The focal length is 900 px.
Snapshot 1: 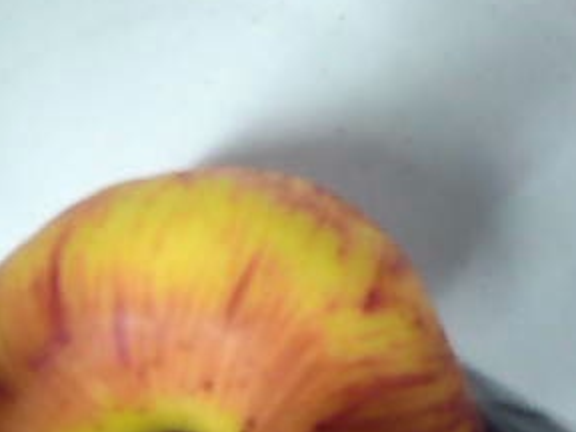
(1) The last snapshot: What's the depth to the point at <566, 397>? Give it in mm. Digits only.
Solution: 153
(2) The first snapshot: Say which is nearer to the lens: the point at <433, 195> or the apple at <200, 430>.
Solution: apple at <200, 430>
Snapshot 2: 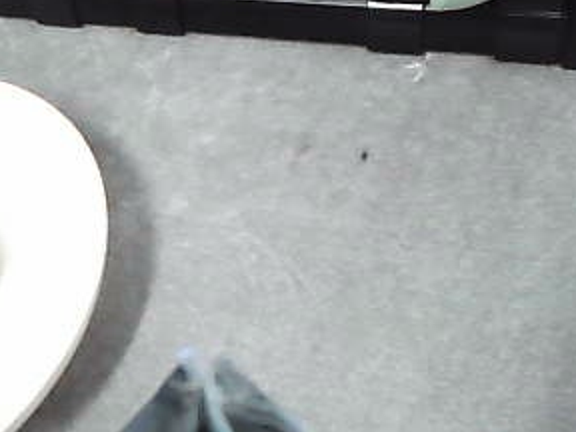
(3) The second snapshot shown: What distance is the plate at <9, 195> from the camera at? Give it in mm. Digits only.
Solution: 359
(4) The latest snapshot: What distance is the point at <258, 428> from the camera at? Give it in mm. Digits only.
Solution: 107
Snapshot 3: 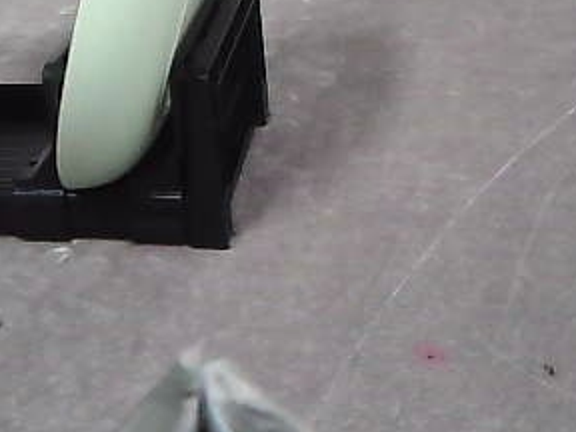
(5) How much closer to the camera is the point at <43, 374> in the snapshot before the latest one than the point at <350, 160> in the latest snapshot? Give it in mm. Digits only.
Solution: 124
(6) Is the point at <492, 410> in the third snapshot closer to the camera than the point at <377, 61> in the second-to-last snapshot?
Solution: yes
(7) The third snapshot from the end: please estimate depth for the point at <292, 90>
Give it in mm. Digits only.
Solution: 155
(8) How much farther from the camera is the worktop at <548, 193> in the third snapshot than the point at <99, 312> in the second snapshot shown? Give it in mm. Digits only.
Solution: 56
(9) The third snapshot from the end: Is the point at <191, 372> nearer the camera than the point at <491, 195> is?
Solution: yes
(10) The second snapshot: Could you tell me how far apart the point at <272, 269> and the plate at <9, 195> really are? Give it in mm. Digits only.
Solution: 115
